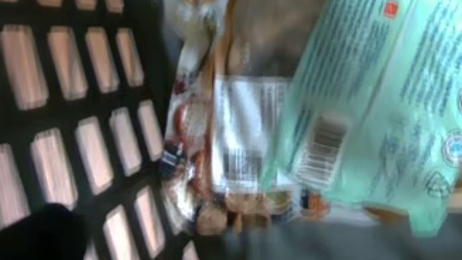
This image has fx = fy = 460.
Q: If I jog the gripper right, will it be heading toward the basket seen at (7, 47)? Answer yes or no.
A: No
Q: Keeping the teal packet seen at (393, 77) where it is, which way must the basket seen at (7, 47) be moved to reach it, right or left?
A: right
